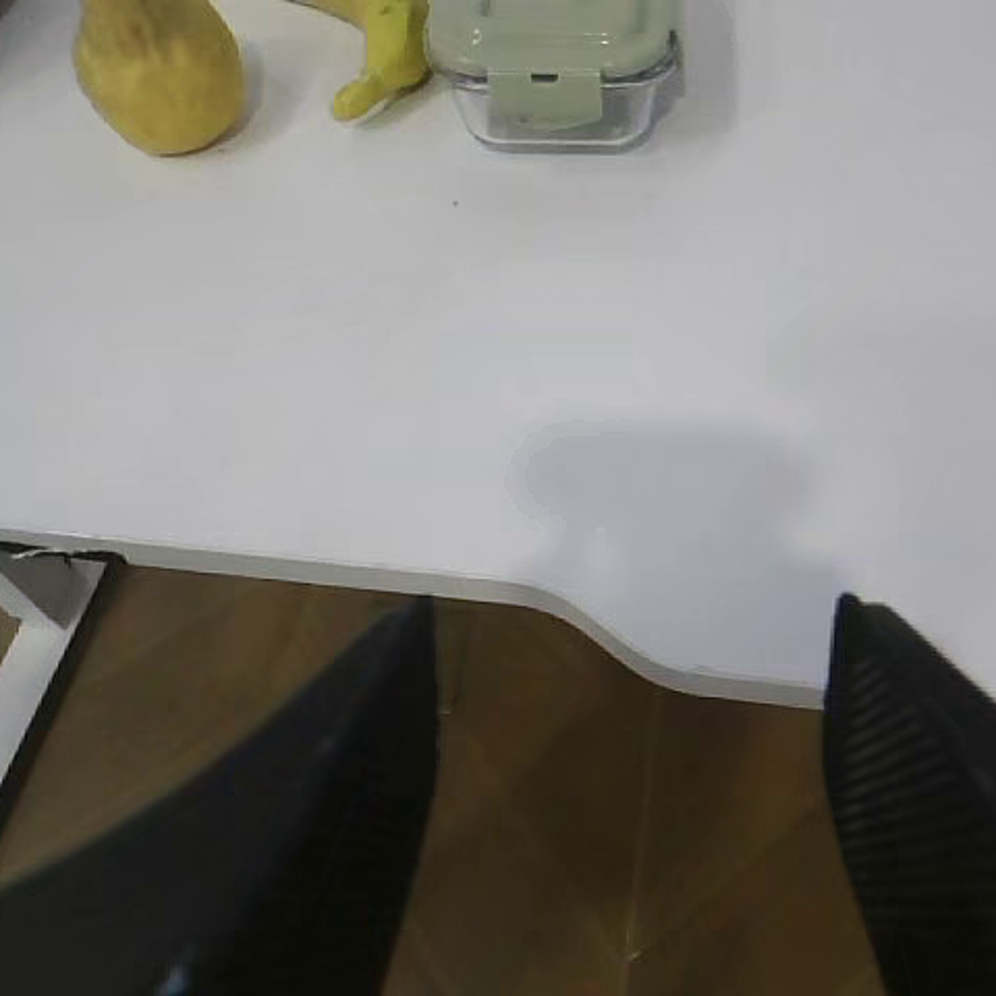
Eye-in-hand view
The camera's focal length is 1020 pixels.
**Question:** gap between jaw tips and the pear at <158, 71>? A rough figure will do.
**Answer:** 407 mm

**Question:** Estimate the distance from the fingertips to the curved notch at <615, 633>. A rough figure will do.
**Answer:** 221 mm

